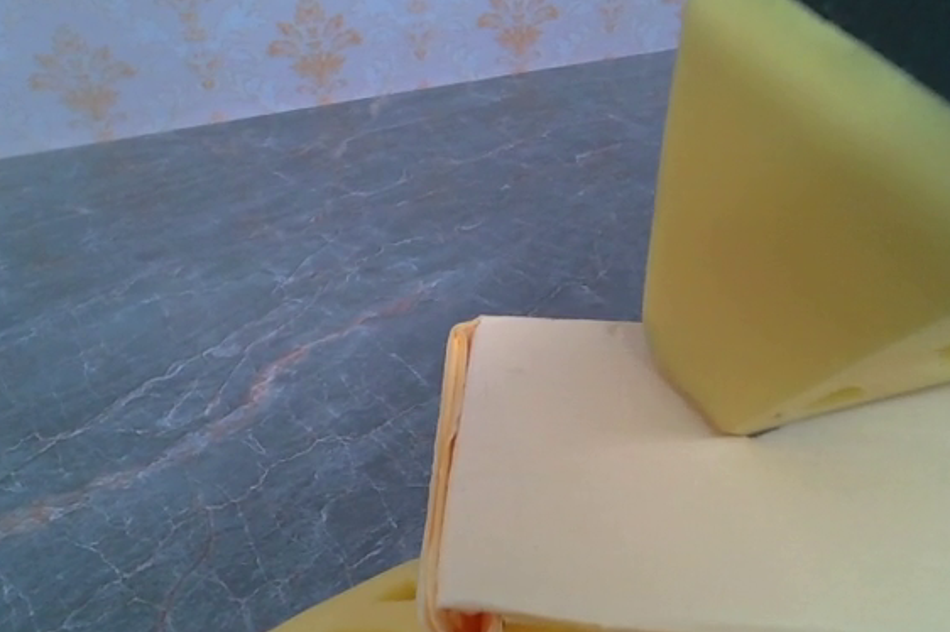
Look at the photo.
gripper lateral delta to the pale sheet at <852, 533>	4 cm to the right
